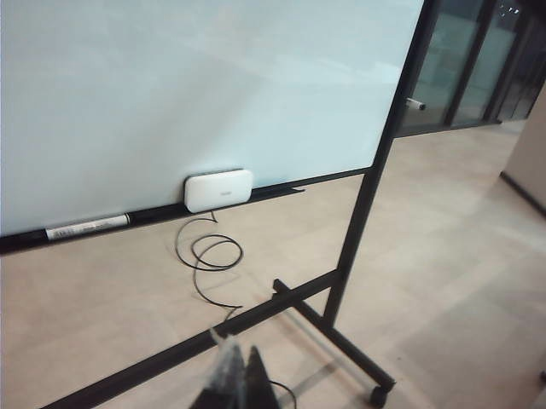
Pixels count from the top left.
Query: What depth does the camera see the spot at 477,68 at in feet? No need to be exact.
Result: 14
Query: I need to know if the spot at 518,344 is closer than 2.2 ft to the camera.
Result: no
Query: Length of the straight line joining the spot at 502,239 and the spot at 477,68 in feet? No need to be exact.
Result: 9
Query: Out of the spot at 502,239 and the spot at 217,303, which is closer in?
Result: spot at 217,303
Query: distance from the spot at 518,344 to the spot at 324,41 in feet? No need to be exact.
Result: 5
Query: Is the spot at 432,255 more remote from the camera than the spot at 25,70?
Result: yes
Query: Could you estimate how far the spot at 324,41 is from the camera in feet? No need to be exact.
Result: 2
